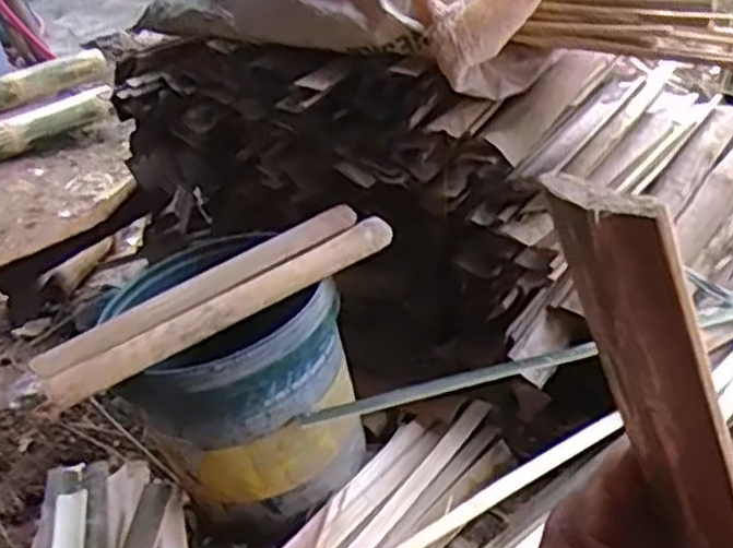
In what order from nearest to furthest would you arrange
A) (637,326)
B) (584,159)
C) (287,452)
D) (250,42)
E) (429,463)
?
(637,326)
(287,452)
(429,463)
(584,159)
(250,42)

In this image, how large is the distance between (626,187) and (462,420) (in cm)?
45.0

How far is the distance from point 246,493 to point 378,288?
17.40 inches

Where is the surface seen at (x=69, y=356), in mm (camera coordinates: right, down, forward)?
(-351, 97, 972)

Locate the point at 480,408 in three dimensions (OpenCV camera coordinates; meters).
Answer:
(0.166, 0.197, 1.206)

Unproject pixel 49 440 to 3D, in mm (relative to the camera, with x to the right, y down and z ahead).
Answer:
(-508, 267, 1321)

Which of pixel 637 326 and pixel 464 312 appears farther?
pixel 464 312

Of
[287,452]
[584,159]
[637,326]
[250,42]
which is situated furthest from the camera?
[250,42]

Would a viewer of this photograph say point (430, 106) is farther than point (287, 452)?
Yes

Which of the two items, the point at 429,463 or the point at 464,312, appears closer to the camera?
the point at 429,463

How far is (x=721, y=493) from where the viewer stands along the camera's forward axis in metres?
0.222

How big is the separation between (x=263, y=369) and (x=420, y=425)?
0.363 m

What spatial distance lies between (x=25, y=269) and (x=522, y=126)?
108.9cm

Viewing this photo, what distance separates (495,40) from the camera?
118.1 centimetres

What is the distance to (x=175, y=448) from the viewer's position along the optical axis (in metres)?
1.007

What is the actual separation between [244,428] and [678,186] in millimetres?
825

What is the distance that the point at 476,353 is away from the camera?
1.391 metres

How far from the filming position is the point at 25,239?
2.189m

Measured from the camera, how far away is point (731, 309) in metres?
1.207

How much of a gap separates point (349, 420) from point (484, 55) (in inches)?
21.75

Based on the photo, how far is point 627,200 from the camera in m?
1.255

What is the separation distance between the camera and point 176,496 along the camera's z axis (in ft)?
3.643

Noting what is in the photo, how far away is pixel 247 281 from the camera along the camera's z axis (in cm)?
102.9
